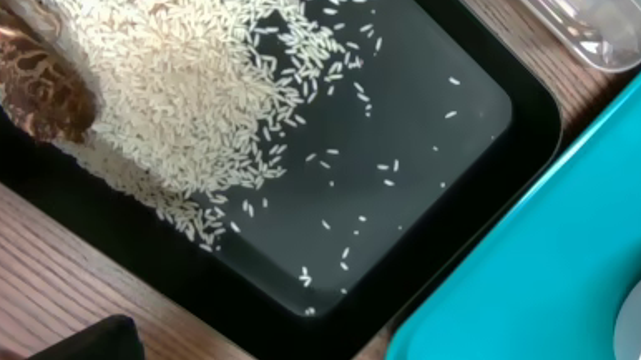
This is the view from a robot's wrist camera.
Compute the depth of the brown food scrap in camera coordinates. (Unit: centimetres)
23 cm.
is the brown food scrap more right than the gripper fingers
No.
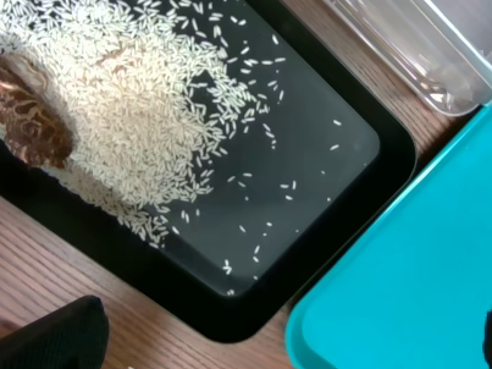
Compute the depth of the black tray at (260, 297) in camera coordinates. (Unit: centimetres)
29 cm.
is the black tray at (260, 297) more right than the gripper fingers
No.
